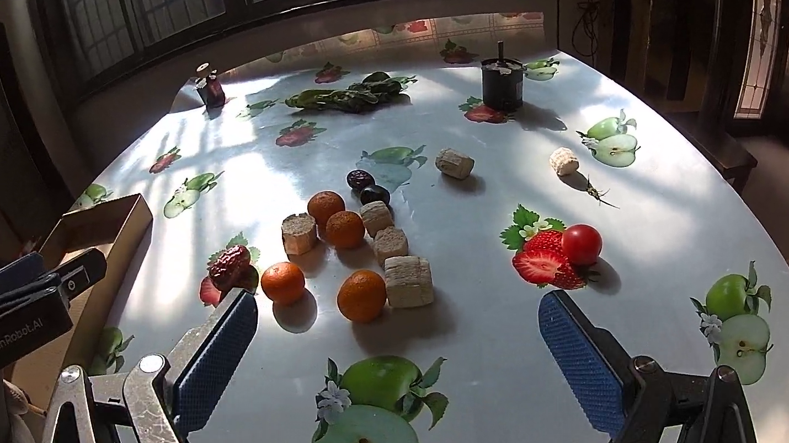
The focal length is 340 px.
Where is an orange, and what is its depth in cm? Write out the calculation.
Position in the image: (362, 296)
Opposite edges: (337, 296), (386, 296)
Apparent size = 386 - 337 = 49 px
True size ≈ 3.1 cm
Depth = focal length * true size / apparent size = 340 * 3.1 / 49 = 21.5 cm
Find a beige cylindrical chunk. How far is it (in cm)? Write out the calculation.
Position in the image: (297, 229)
Opposite edges: (282, 235), (317, 232)
Apparent size = sqrt((317 - 282)^2 + (235 - 232)^2) = 35 px
True size ≈ 2.9 cm
Depth = focal length * true size / apparent size = 340 * 2.9 / 35 = 28.2 cm
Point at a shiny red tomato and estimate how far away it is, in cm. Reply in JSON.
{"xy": [582, 241], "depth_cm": 21.2}
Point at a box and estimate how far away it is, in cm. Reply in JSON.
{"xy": [113, 226], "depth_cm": 34.3}
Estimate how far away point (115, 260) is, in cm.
26.1
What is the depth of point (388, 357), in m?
0.194
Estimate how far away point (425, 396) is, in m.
0.170
